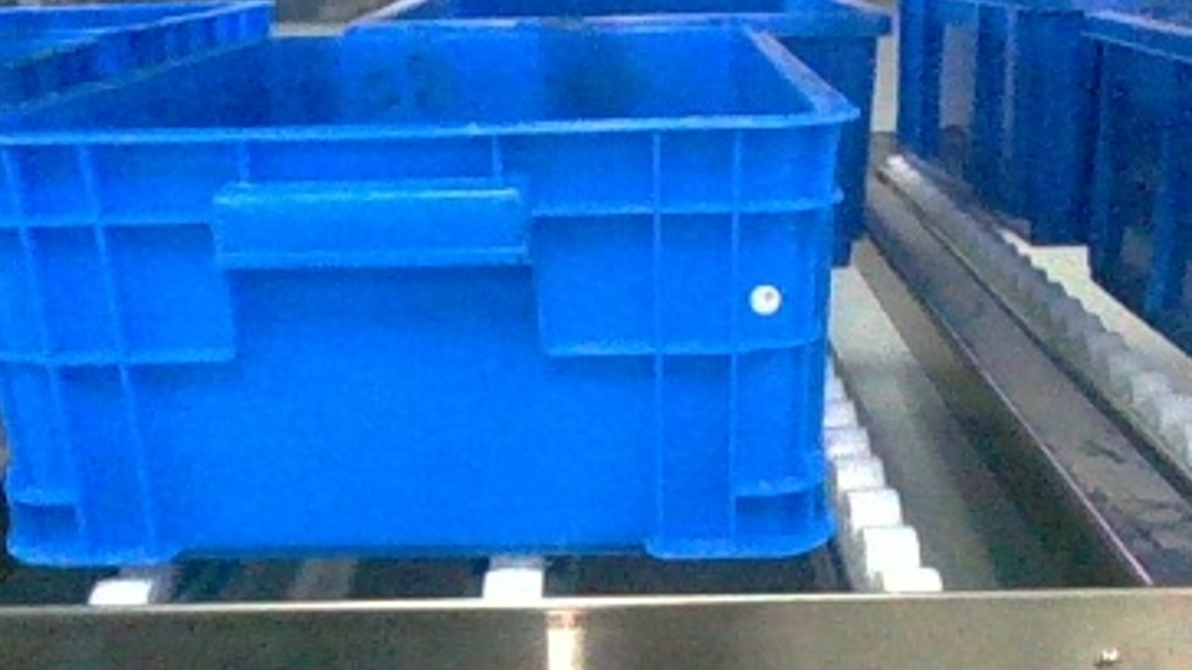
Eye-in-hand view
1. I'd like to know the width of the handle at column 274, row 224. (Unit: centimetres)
2.6 centimetres
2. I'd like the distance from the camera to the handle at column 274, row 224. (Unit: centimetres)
42.7 centimetres
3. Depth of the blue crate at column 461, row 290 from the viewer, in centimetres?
44.7 centimetres
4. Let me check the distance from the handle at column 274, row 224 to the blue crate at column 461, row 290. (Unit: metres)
0.065 metres
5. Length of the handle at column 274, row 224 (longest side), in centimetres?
10.2 centimetres
